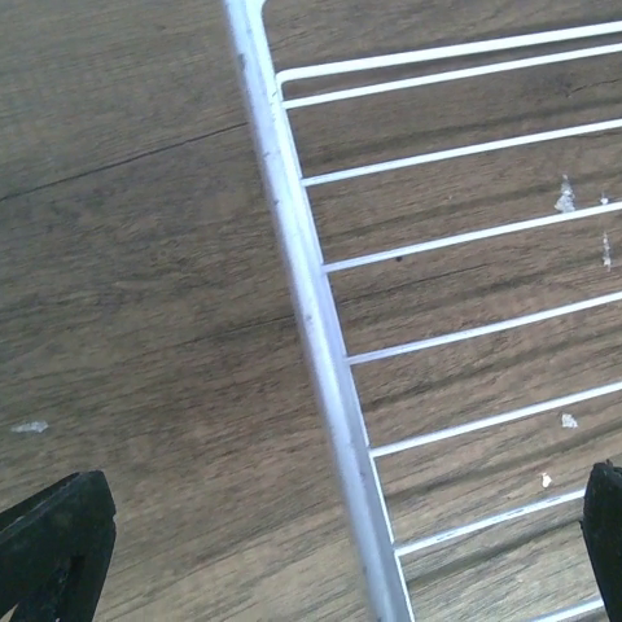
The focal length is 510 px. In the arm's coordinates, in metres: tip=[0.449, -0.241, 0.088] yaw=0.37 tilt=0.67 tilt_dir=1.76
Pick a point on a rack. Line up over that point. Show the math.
Rack: at (563, 218)
Where the gripper would land: (315, 470)
Offset right in the picture ≈ 0.097 m
Offset up in the picture ≈ 0.093 m
Picture right, in the arm's axes = (cos(yaw), sin(yaw)) = (cos(0.37), sin(0.37)) = (0.932, 0.362)
Picture up, in the arm's axes = (-sin(yaw), cos(yaw)) = (-0.362, 0.932)
Move = offset right * picture right + offset up * picture up = 0.097 * (0.932, 0.362) + 0.093 * (-0.362, 0.932) = (0.057, 0.122) m
Goal = tip + move = (0.449, -0.241) + (0.057, 0.122) = (0.506, -0.119) m
Length of the move = sqrt(0.057^2 + 0.122^2) = 0.135 m
Lined up to begin with (within 0.02 m)? 0.135 >= 0.02, so no
